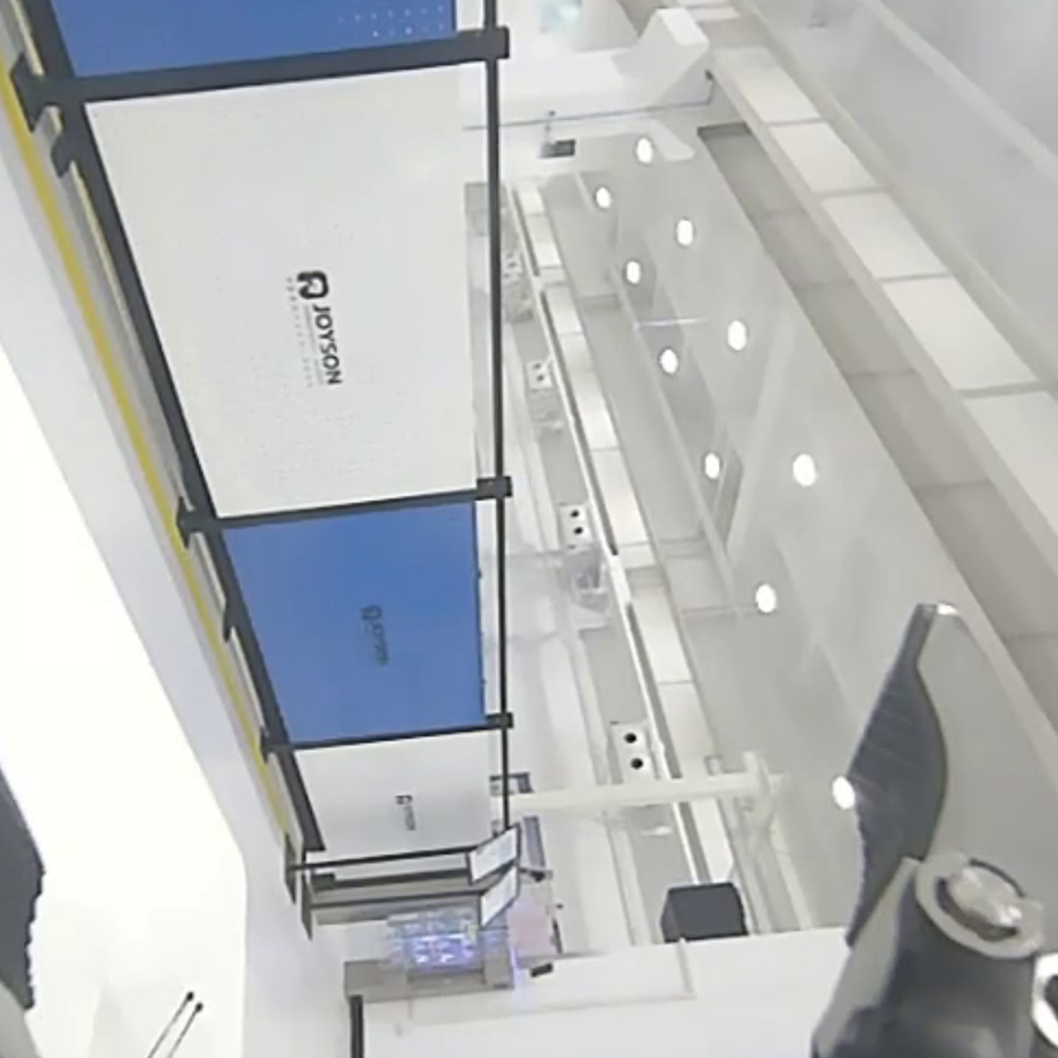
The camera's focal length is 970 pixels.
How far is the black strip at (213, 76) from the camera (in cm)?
217.8
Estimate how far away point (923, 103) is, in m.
5.542
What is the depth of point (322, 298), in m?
2.530
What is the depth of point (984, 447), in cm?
479.5
